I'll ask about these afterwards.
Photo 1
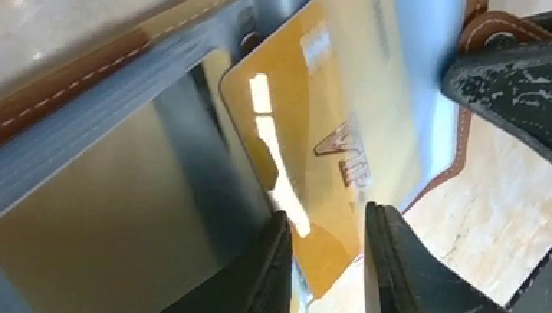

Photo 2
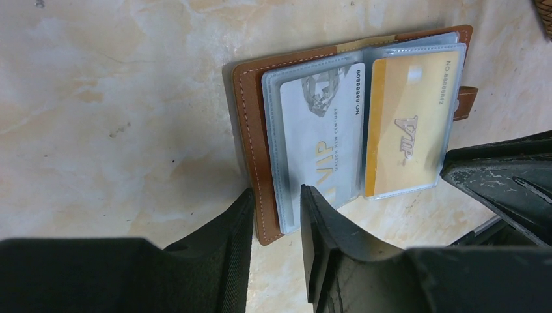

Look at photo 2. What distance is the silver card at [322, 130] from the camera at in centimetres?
Looks like 14.8 centimetres.
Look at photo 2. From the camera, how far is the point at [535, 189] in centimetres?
That's 16.0 centimetres.
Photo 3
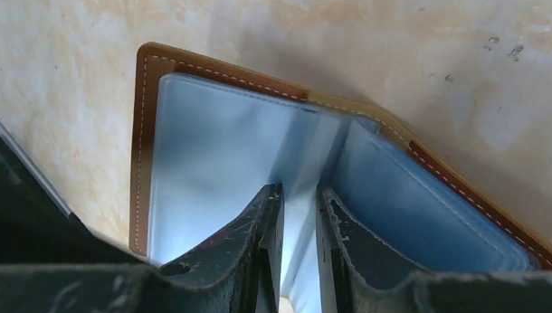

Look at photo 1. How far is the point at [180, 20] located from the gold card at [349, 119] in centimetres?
5.5 centimetres
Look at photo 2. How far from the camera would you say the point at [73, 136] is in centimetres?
It's about 10.2 centimetres away.
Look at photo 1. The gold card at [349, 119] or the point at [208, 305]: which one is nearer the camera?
I'd say the point at [208, 305].
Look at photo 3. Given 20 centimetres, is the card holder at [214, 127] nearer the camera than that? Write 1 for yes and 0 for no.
1
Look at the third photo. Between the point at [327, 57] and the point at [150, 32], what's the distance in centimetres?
Around 11.0 centimetres, point to point.
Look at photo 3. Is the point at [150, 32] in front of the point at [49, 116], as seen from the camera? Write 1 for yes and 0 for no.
1
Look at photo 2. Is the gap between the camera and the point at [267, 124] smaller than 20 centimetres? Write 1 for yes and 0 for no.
1
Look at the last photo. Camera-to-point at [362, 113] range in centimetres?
13.0 centimetres, roughly.
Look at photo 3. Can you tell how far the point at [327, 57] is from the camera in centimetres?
Somewhere near 13.8 centimetres.
